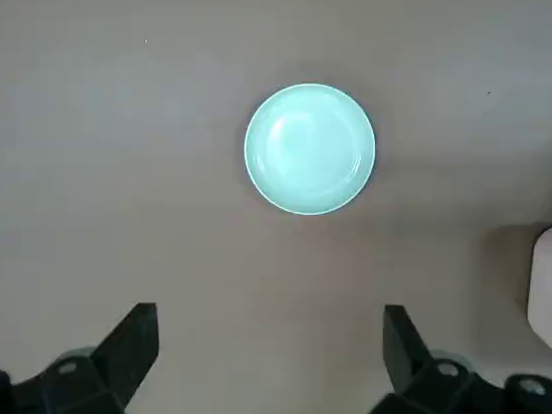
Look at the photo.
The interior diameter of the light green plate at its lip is 18.3 centimeters.
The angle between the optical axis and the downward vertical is 11 deg.
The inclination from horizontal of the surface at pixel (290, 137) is 3 deg.
